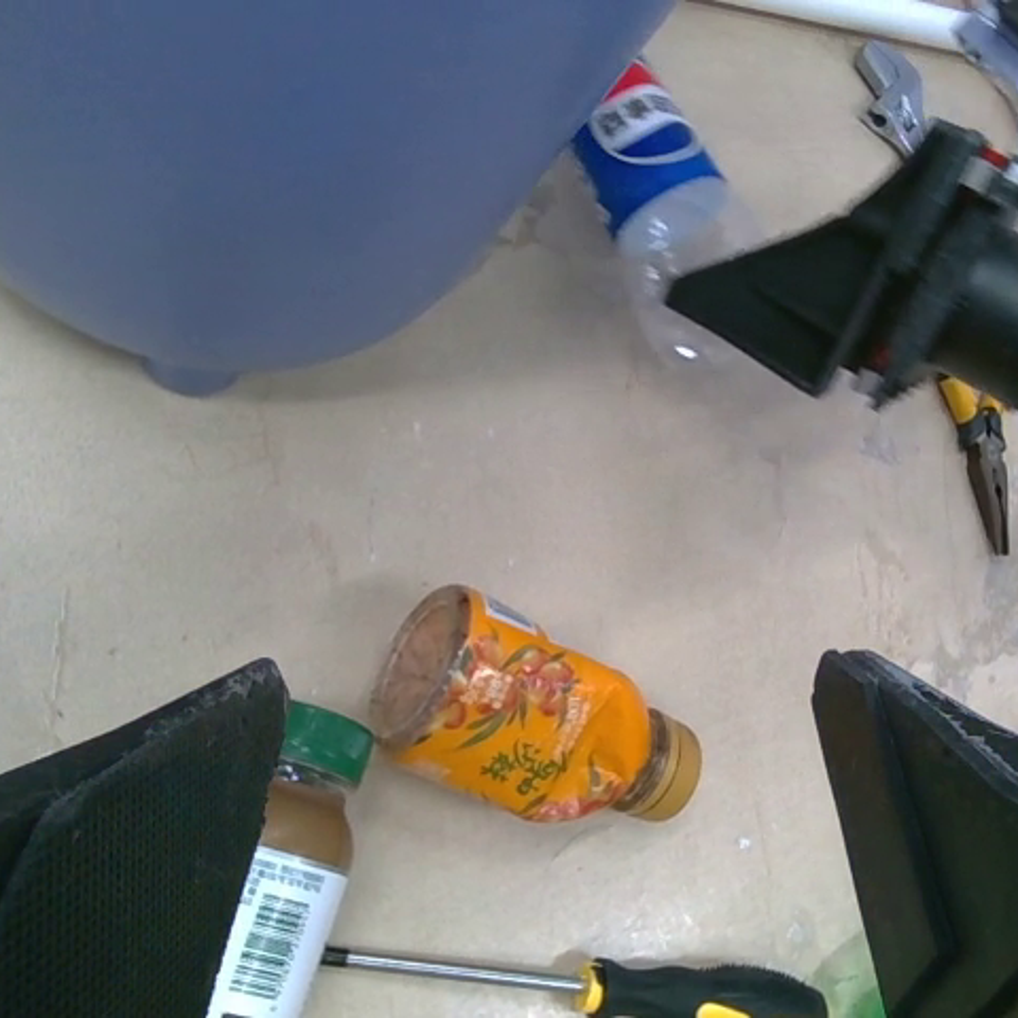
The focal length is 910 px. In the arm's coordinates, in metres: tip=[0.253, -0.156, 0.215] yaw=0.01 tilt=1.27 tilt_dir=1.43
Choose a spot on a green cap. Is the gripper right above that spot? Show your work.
Green cap: at (327, 743)
Where the gripper would land: (348, 776)
Error right in the image ≈ -0.009 m
Error up in the image ≈ 0.010 m
Image right, in the arm's axes = (cos(yaw), sin(yaw)) = (cos(0.01), sin(0.01)) = (1.000, 0.010)
Image up, in the arm's axes = (-sin(yaw), cos(yaw)) = (-0.010, 1.000)
Move = error right × image right + error up × image up = -0.009 × (1.000, 0.010) + 0.010 × (-0.010, 1.000) = (-0.009, 0.010) m
Goal = tip + move = (0.253, -0.156) + (-0.009, 0.010) = (0.244, -0.146) m
Length of the move = √((-0.009)² + 0.010²) = 0.013 m
Lined up (within 0.02 m)? 0.013 < 0.02, so yes
